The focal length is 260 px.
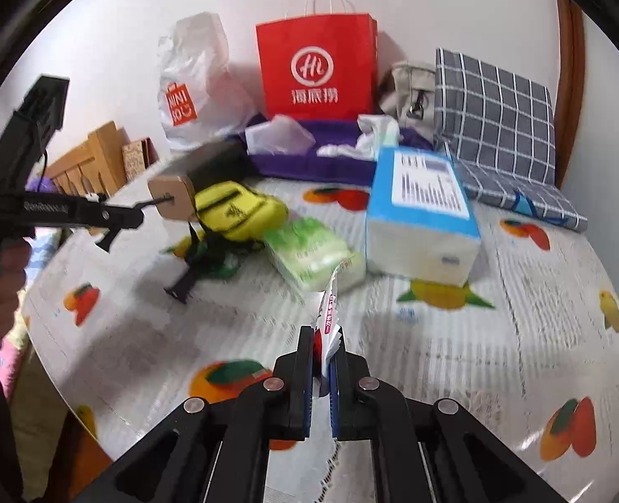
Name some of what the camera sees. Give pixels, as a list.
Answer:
- white-and-red sachet (330, 314)

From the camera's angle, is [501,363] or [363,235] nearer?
[501,363]

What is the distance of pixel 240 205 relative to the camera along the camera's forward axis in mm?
270

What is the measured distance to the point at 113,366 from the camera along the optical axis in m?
0.151

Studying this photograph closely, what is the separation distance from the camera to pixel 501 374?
0.409 feet

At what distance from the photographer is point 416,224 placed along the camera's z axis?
16.5 cm

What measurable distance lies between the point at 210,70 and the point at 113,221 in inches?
16.30

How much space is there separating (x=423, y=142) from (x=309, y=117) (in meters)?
0.237

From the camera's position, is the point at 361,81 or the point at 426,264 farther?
the point at 361,81

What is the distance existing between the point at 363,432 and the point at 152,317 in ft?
0.664

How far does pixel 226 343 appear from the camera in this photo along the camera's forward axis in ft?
0.554

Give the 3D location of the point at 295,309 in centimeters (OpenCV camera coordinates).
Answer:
(-1.0, 4.3, 18.6)

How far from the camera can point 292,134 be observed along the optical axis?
42.3cm

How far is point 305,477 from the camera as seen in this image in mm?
98

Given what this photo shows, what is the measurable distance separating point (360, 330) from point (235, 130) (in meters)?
0.505

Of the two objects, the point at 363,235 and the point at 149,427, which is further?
the point at 363,235

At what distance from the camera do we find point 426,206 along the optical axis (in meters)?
0.176

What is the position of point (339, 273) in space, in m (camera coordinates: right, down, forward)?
(0.022, 0.015, 0.180)
